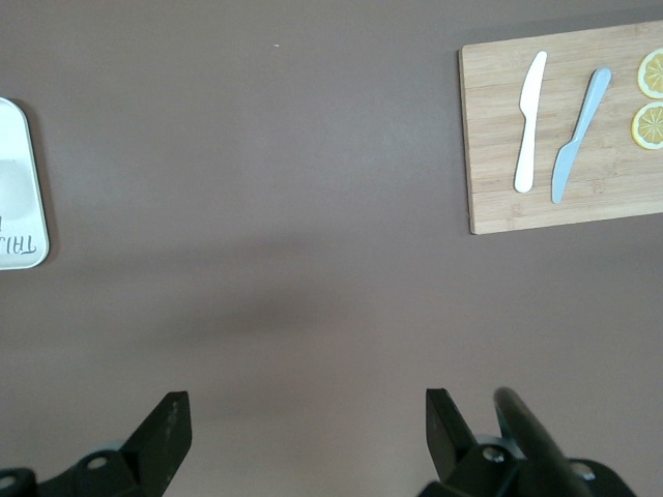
> Camera distance of pixel <340, 148>?
522 mm
> the camera and pixel <166, 405> less than 300 mm apart?
yes
> What is the depth value of pixel <97, 171>?
523 mm
> What's the spatial distance between pixel <122, 21> and pixel <97, 171>?
190 mm
> How much distance separates the camera from pixel <326, 342>?
562 mm
